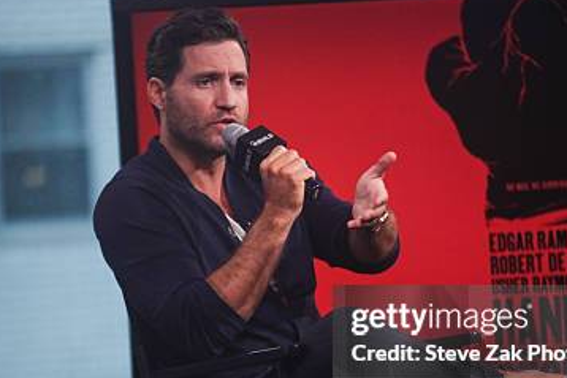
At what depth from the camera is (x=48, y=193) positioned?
809 cm

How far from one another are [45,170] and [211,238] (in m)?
1.50

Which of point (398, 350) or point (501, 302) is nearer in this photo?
point (398, 350)

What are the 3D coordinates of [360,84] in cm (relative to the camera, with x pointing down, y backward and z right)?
(-29, -736, 21)

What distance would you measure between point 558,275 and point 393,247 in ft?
1.54

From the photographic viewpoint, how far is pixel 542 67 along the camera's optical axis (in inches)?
293

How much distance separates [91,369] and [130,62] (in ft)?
4.29

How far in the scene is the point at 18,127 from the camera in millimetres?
8078

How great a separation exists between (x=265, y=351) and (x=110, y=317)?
2514 millimetres

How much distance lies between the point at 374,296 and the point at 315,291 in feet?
0.62

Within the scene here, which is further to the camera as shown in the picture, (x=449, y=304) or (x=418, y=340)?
(x=449, y=304)

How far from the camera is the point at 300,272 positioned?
6.98 m

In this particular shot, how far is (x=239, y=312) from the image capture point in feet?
21.5

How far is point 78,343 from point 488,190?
56.1 inches

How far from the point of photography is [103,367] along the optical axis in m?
8.08

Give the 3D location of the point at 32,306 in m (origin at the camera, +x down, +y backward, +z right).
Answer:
(0.36, -8.00, -0.76)

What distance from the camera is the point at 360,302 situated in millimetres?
7219

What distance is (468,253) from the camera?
24.2 ft

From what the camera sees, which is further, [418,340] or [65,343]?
[65,343]

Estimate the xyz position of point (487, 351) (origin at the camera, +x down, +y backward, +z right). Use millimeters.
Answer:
(423, -6855, 528)

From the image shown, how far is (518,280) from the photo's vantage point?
289 inches
